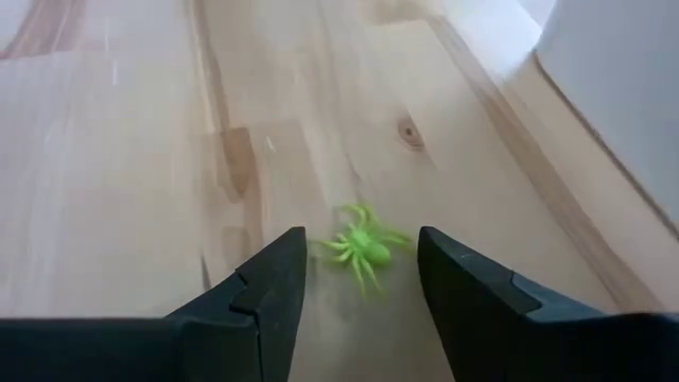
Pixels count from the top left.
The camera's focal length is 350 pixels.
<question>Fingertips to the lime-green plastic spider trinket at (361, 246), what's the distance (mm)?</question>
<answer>4 millimetres</answer>
